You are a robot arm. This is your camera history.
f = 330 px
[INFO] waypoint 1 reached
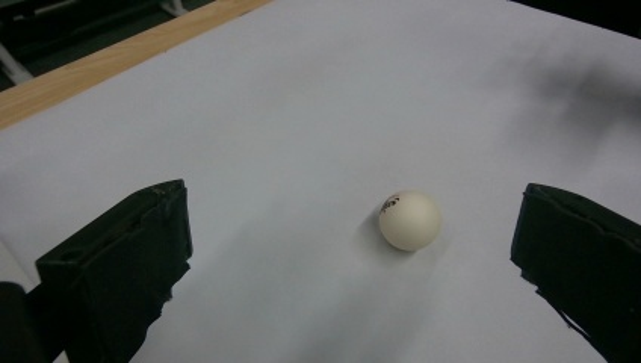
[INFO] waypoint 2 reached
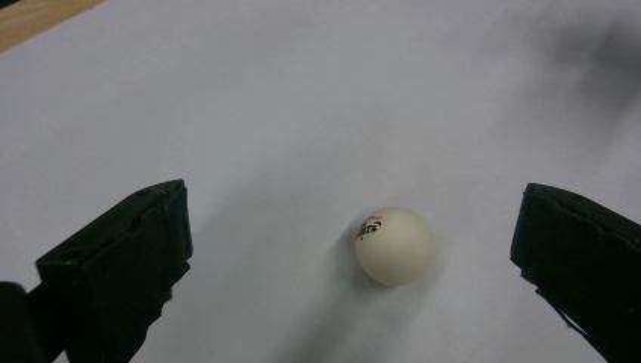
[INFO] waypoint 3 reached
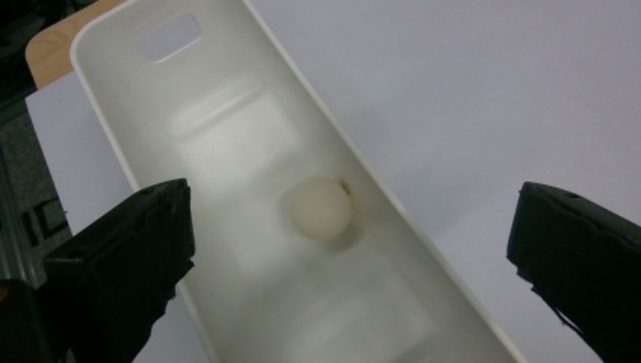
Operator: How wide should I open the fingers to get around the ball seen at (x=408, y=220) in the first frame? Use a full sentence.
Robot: Side to side, the width of the ball seen at (x=408, y=220) in the first frame is about 39 millimetres.
